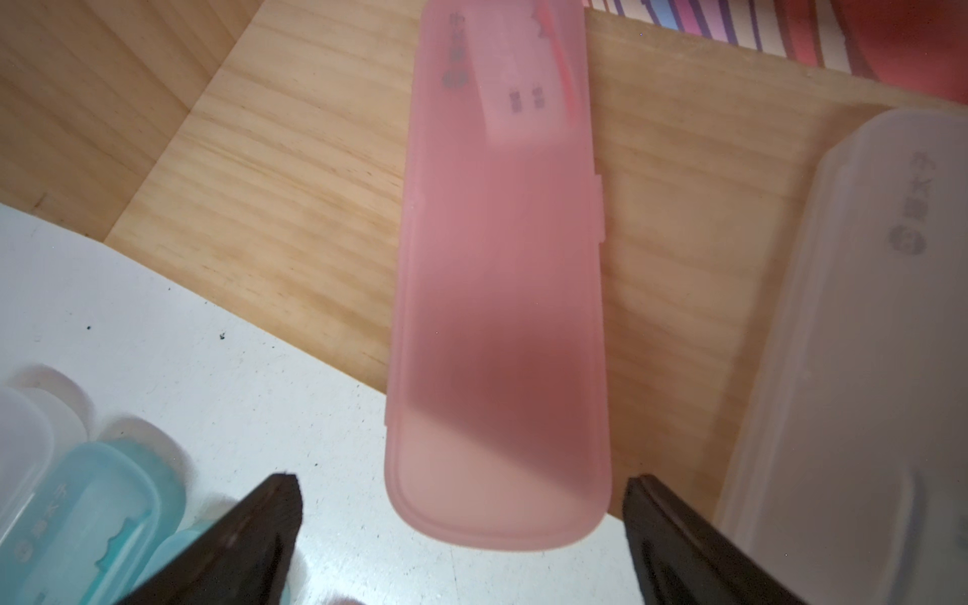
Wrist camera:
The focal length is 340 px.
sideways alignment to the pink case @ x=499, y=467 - 1 centimetre to the right
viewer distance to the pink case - 11 centimetres
